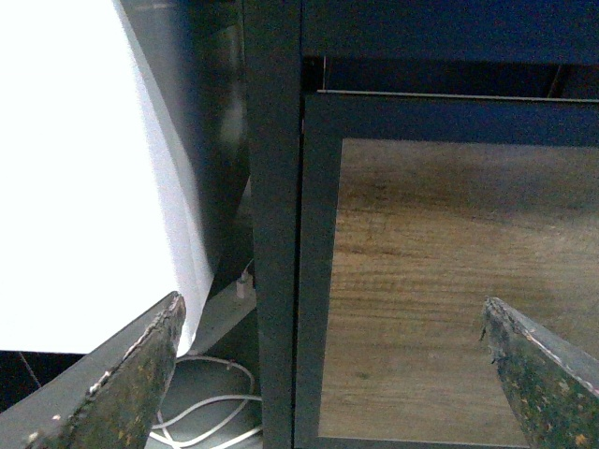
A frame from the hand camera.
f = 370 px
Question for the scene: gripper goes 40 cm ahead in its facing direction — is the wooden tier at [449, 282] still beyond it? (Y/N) N.
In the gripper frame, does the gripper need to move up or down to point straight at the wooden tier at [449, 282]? Down.
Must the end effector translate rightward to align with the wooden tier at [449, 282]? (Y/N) Y.
